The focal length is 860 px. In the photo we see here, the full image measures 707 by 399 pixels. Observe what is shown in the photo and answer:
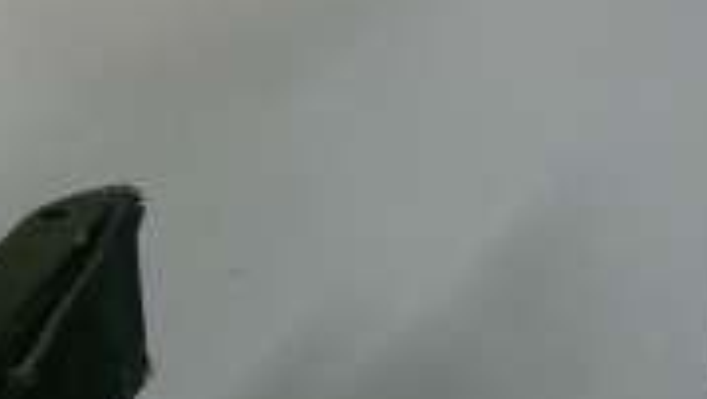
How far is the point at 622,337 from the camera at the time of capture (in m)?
0.142

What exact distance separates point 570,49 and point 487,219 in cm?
4.2

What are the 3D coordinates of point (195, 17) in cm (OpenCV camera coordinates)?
(-3.1, -3.6, 17.0)

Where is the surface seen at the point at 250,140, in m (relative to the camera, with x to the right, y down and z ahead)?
(-0.019, -0.011, 0.157)

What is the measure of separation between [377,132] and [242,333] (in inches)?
1.76

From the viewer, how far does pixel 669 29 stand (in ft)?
0.560

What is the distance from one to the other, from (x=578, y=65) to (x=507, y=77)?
0.048 feet

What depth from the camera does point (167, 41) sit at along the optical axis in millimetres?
167

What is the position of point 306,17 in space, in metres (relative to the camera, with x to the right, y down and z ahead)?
(-0.009, -0.036, 0.170)

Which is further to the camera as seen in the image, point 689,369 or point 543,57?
point 543,57

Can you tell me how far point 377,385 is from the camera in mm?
138

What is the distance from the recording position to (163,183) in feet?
0.503

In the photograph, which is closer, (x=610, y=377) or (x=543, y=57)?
(x=610, y=377)

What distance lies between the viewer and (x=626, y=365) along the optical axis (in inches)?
5.50

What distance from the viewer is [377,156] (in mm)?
156

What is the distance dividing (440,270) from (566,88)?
0.046 metres

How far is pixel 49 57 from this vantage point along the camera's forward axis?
0.541 ft

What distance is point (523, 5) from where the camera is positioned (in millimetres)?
173

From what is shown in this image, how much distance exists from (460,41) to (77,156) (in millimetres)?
76
